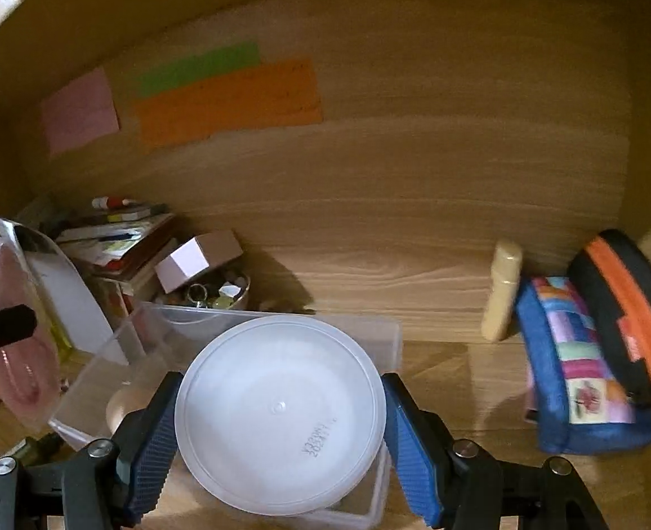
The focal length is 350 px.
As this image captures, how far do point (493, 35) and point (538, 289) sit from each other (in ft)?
0.750

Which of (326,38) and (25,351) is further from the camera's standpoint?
(326,38)

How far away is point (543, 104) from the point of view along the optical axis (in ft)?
0.797

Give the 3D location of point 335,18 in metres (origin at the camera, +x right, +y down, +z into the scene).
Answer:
(0.016, -0.215, 0.248)

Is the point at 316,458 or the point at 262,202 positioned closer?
the point at 316,458

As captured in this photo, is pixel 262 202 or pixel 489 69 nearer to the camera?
pixel 489 69

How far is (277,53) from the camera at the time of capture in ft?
0.896

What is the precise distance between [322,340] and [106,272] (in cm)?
29.3

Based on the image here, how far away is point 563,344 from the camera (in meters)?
0.225

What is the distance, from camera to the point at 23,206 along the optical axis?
1.250 ft

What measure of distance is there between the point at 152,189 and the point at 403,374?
1.131 ft

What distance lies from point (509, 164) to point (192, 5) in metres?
0.318

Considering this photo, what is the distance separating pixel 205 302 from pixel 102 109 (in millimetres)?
269

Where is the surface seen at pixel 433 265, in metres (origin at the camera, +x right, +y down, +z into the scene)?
(0.113, -0.001, 0.353)

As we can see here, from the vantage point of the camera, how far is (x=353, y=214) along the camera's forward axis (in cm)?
34.5

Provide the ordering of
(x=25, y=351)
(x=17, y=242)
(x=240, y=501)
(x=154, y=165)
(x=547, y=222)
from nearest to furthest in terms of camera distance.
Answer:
(x=240, y=501) < (x=25, y=351) < (x=17, y=242) < (x=547, y=222) < (x=154, y=165)

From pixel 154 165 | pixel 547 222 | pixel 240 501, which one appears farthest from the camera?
pixel 154 165

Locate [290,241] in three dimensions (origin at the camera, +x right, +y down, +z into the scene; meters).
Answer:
(-0.037, -0.025, 0.376)

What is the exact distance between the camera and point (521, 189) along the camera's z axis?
28.9 cm

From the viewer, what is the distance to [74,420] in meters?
0.207

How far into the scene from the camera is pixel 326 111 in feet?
0.970

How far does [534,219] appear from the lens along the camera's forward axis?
299 mm

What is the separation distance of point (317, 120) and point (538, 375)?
287 mm
